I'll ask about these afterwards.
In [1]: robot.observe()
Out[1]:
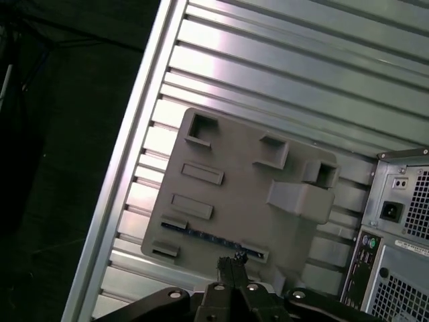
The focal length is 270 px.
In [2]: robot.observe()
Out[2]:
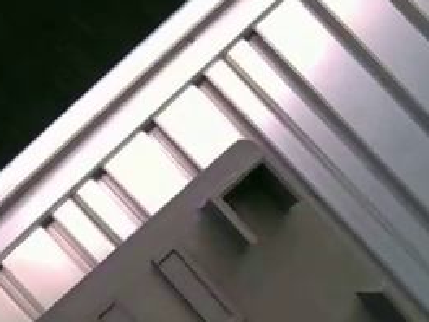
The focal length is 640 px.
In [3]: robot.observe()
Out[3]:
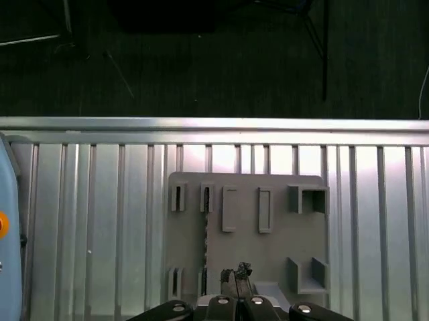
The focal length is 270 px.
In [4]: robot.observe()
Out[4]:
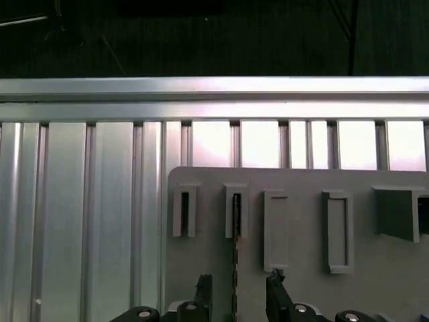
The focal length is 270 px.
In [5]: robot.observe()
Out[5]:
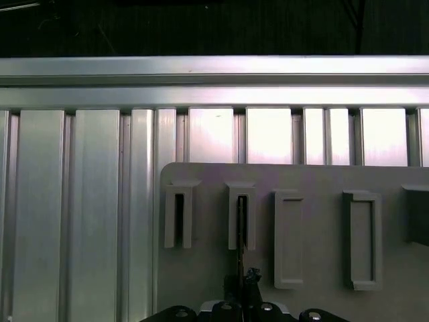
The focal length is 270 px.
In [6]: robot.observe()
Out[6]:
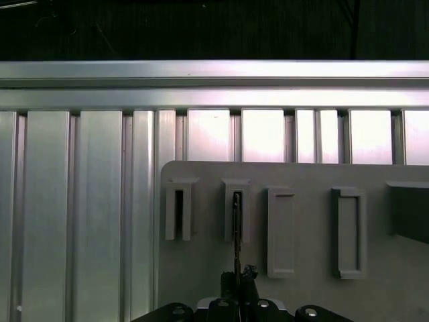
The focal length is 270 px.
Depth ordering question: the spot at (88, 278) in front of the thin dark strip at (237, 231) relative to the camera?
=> no
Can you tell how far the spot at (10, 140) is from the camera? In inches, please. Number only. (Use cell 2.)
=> 46.7
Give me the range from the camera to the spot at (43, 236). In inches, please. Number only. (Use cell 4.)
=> 8.3
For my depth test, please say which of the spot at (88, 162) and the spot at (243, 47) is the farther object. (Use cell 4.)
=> spot at (243, 47)
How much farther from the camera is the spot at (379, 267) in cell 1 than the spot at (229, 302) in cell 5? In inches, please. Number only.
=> 7.6
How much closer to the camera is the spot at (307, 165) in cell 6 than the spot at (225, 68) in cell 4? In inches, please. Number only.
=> 34.7
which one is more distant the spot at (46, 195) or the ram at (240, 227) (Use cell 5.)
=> spot at (46, 195)
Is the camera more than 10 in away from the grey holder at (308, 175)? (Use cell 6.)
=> no
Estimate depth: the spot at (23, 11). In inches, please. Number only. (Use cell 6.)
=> 39.8
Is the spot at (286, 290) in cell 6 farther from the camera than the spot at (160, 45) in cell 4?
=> no
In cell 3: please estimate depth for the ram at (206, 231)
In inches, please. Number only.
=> 13.5
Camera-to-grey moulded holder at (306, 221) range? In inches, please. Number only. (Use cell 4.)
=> 8.0
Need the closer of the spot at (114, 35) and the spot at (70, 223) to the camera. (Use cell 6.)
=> spot at (70, 223)
